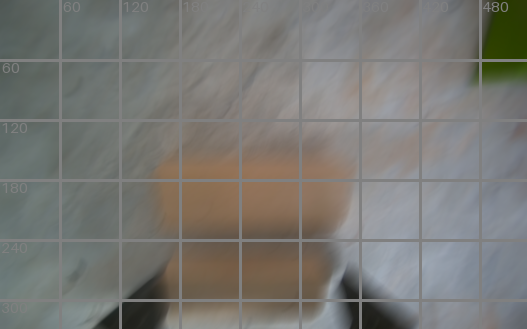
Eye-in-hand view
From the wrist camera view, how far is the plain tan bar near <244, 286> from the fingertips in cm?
1.4 centimeters

